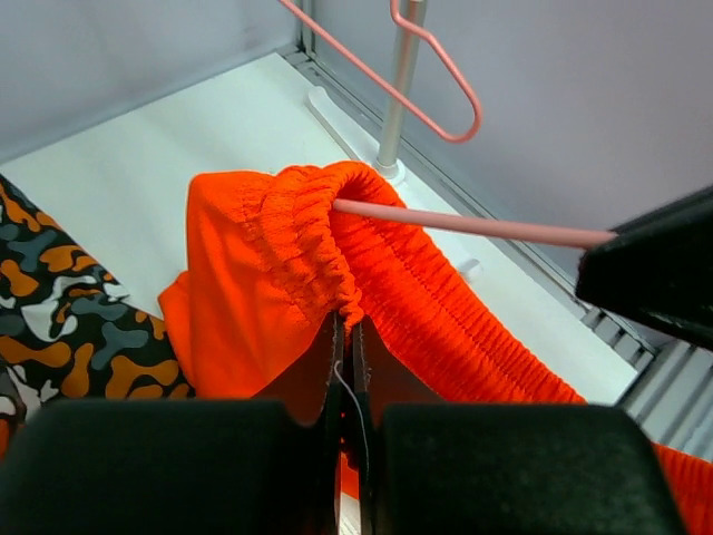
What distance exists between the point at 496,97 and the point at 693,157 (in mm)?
223

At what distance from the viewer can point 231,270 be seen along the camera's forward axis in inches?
7.16

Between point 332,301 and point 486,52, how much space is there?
485 mm

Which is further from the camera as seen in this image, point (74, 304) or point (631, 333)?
point (631, 333)

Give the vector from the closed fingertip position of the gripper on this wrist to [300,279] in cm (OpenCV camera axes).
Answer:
(-1.9, -1.7, 0.7)

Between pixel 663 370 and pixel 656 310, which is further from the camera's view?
pixel 663 370

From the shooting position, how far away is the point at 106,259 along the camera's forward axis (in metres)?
0.501

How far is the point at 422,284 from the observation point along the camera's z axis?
19.3 cm

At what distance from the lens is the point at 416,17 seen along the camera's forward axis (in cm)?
38.0

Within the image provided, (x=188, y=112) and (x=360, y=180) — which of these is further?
(x=188, y=112)

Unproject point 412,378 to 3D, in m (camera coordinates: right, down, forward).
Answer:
(0.012, 0.023, 0.092)

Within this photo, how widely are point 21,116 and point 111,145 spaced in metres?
0.106

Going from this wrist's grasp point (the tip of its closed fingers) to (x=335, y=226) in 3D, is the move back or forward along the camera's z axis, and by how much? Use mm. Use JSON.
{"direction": "forward", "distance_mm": 31}

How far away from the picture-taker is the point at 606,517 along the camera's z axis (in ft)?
0.097

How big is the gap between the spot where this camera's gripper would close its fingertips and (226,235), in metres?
0.069

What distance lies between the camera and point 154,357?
0.438 m

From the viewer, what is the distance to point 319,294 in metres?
0.153

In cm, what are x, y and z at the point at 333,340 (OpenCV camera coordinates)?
(-0.7, 1.9, 11.8)

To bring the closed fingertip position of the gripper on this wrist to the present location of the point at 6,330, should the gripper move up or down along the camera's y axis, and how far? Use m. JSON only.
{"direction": "down", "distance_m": 0.035}

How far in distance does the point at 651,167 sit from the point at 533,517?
0.517m

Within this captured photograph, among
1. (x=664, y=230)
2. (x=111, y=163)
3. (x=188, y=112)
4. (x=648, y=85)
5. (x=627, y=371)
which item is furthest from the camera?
(x=188, y=112)

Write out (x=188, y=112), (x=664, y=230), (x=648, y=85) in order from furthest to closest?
(x=188, y=112), (x=648, y=85), (x=664, y=230)

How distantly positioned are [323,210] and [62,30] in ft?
1.855

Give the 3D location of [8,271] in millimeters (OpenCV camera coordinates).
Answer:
(-356, 0, 436)

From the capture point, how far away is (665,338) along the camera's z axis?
0.535 meters

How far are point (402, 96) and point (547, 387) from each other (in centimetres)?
36.0

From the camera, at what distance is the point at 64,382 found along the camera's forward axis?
40.6 cm
